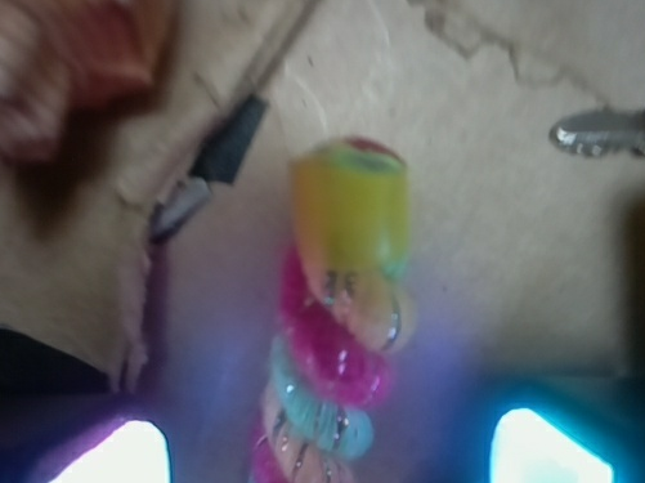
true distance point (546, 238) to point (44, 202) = 7.7 cm.
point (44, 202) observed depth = 6.1 cm.
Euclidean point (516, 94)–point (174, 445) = 7.8 cm.
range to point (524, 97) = 6.5 cm.
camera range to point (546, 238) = 6.7 cm.
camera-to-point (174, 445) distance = 6.8 cm.
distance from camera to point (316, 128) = 6.3 cm.
